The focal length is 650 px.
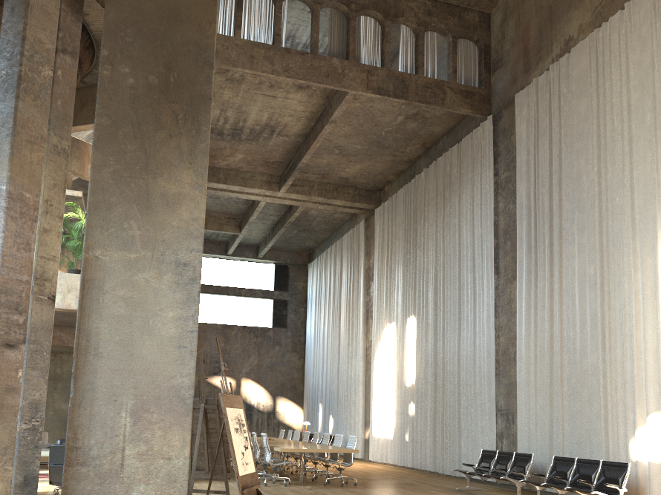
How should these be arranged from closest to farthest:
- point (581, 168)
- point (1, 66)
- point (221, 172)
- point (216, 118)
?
point (1, 66)
point (581, 168)
point (216, 118)
point (221, 172)

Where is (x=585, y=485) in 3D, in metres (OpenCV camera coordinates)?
(3.99, 3.71, 9.79)

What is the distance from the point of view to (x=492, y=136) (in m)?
15.9

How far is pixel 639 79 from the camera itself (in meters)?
11.3

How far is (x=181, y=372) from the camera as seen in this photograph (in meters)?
6.11

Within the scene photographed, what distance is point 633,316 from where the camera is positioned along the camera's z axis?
10.5 metres

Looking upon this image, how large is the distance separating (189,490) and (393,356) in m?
12.9

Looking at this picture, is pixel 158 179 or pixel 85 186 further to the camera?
pixel 85 186

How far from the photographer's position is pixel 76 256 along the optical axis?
13.8 metres

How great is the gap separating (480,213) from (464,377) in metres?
3.99

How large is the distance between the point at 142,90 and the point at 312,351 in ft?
75.7

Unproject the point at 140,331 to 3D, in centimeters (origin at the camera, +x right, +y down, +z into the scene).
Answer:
(-178, 79, 610)

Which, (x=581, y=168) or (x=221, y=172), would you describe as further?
(x=221, y=172)

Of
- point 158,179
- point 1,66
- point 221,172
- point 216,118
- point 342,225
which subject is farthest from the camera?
point 342,225

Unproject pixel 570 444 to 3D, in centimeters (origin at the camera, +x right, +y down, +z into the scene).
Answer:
(440, 361, 1161)

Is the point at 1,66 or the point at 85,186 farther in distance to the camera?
the point at 85,186

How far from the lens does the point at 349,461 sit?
1311cm

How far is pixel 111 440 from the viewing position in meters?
5.78

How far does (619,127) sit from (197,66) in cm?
791

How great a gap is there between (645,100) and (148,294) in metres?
9.00

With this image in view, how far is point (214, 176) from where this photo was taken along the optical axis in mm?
21604

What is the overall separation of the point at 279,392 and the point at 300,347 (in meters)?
2.34

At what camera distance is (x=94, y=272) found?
6.11 metres
